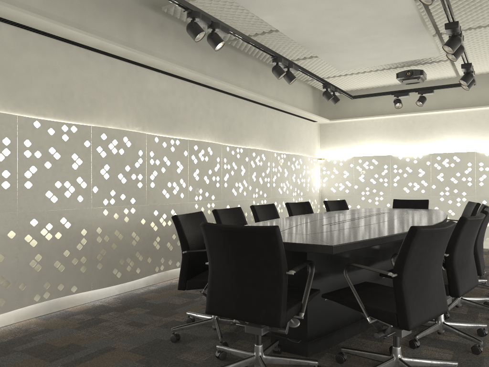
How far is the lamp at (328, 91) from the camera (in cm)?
482.5
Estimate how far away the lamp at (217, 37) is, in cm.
299.1
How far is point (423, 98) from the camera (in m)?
5.038
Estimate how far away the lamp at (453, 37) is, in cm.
304.5
